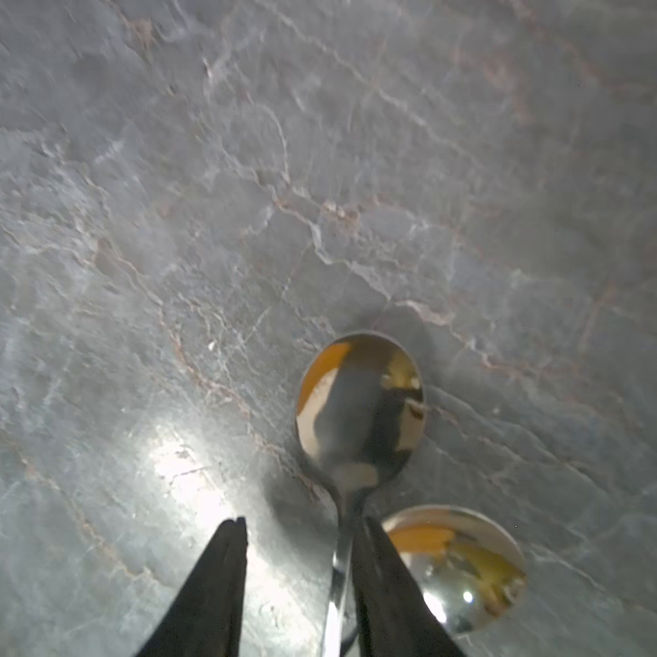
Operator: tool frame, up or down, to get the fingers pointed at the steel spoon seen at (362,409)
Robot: Move the gripper up.
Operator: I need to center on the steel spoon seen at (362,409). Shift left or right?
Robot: Right, as far as I can tell.
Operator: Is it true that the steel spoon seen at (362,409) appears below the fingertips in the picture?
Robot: No.
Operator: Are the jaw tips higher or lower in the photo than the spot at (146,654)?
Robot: The jaw tips are higher in the photo.
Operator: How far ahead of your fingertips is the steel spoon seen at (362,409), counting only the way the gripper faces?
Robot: Roughly 0.016 m.
